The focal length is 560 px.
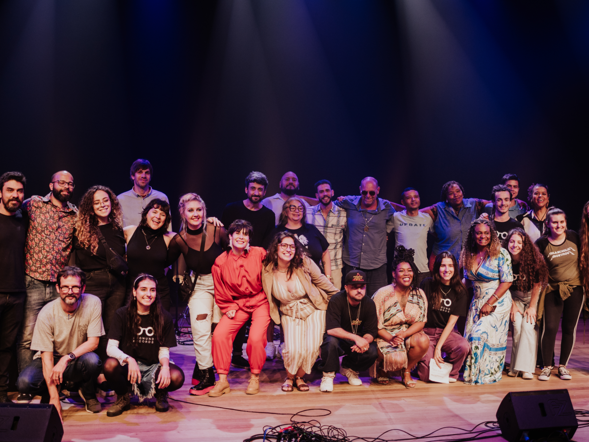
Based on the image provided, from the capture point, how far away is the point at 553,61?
7.41 m

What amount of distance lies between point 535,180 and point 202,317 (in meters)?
5.25

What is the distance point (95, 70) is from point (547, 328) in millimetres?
5812

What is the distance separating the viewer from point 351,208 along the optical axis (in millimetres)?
5564

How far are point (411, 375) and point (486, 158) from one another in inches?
155

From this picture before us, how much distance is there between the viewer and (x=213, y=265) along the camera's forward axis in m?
4.50

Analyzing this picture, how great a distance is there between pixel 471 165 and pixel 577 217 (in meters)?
1.60

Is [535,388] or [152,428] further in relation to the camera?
[535,388]

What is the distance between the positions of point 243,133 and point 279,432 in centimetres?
454

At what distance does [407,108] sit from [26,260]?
5.08 metres

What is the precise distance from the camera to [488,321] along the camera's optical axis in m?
4.46

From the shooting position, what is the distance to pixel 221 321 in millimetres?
4423

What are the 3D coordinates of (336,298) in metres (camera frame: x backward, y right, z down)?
(-4.46, 0.34, 0.62)

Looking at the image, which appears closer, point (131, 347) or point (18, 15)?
point (131, 347)

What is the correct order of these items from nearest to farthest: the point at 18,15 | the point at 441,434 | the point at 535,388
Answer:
the point at 441,434, the point at 535,388, the point at 18,15

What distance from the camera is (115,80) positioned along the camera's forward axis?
22.8 ft

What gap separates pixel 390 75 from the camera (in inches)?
290

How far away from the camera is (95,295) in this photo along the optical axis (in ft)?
13.4

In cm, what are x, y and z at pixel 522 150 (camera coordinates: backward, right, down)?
(-751, 313, -97)

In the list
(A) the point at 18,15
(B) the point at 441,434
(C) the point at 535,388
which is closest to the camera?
(B) the point at 441,434

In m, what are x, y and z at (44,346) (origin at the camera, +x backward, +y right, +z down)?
(-3.78, -1.64, 0.83)

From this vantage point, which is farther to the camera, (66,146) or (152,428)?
(66,146)

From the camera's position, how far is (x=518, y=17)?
738 cm
